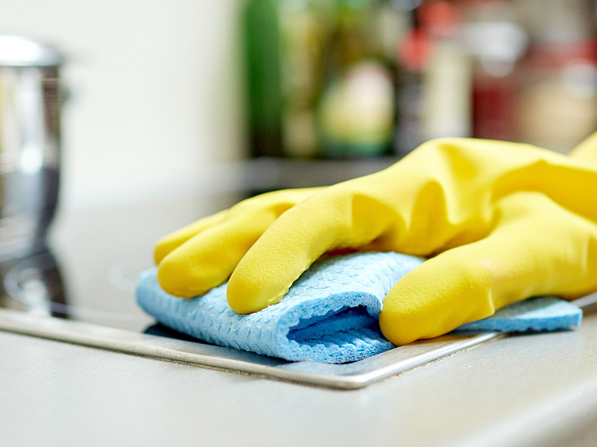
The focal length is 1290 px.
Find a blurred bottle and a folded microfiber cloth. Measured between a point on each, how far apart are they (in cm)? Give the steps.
Blurred bottle: pixel (281, 53), depth ≈ 144.9 cm
Folded microfiber cloth: pixel (328, 311), depth ≈ 54.1 cm
Gap across the image ≈ 24.7 cm
Depth gap = 144.9 - 54.1 = 90.8 cm
Straight-line distance = sqrt(gap across the image^2 + depth gap^2) = sqrt(24.7^2 + 90.8^2) = 94.1 cm
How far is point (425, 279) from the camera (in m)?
0.558
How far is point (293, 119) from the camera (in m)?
1.492
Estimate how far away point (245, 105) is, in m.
1.520
